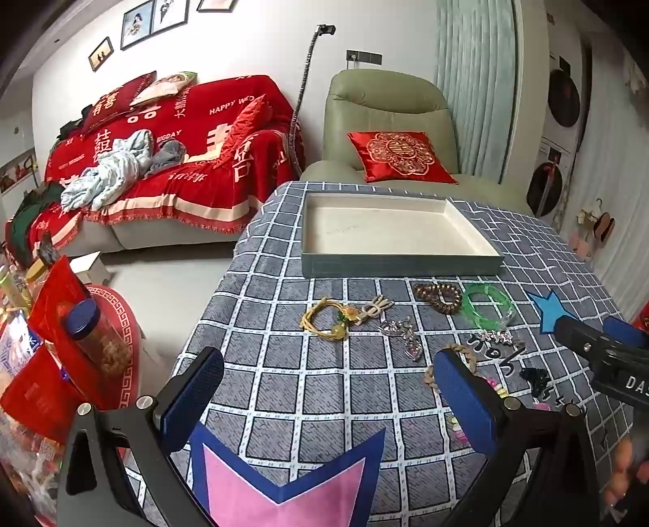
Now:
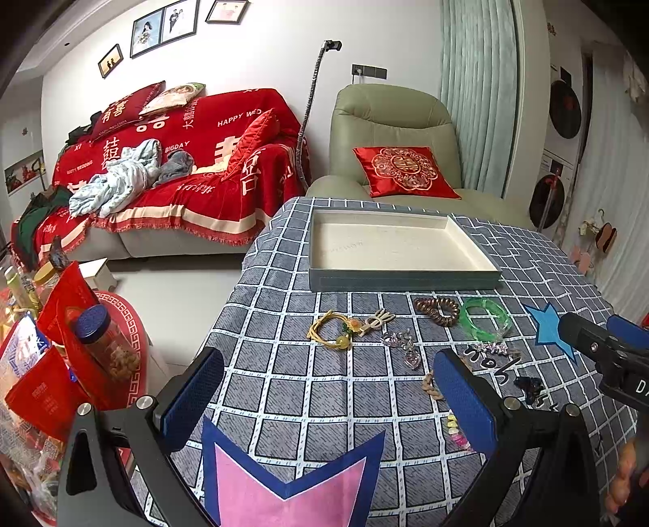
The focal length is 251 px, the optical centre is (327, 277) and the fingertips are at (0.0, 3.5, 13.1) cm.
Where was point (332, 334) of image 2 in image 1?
[327, 323]
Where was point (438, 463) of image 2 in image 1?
[442, 462]
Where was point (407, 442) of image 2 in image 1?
[409, 440]
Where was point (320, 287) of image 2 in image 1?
[314, 273]
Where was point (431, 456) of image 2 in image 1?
[435, 455]
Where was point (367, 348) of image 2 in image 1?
[365, 337]
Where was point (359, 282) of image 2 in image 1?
[355, 267]
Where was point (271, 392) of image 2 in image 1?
[262, 387]
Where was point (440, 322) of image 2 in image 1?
[441, 309]
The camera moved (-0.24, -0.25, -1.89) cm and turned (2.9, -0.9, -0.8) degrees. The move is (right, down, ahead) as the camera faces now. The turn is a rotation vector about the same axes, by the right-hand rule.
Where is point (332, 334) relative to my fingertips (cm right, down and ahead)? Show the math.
Match in image 1: (327, 323)
Lens distortion: small
Without the rotation = (327, 323) rotated by (-2.9, 0.9, 0.8) degrees = (330, 336)
Parallax in x = 330 - 332 = -2 px, too small to triangulate
Depth by eye ≈ 26.5 cm
Right of the camera ≈ 0.5 cm
Down from the camera ≈ 6.2 cm
From the fingertips = (right, down, depth) - fingertips = (0.5, 6.2, 26.5) - (0.0, 3.5, 13.1) = (0.5, 2.7, 13.4) cm
If I closed now, would that point be between the fingertips? no
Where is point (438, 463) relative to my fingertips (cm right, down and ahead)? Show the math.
Match in image 1: (442, 462)
Lens distortion: significant, but it mostly cancels in the depth
Without the rotation = (442, 462) rotated by (-2.9, 0.9, 0.8) degrees = (449, 486)
Parallax in y = 486 - 463 = 23 px
Pixels from centre = 486 - 277 = 209 px
Depth = (focal length * move down - pixels from centre * move ahead) / parallax = (251 * (-0.25) - 209 * (-1.89)) / 23 = (-62.75 - (-395.01)) / 23 = 332.26 / 23 = 14.4 cm
Right of the camera ≈ 8.8 cm
Down from the camera ≈ 14.8 cm
From the fingertips = (right, down, depth) - fingertips = (8.8, 14.8, 14.4) - (0.0, 3.5, 13.1) = (8.8, 11.3, 1.3) cm
If I closed now, would that point be between the fingertips? no
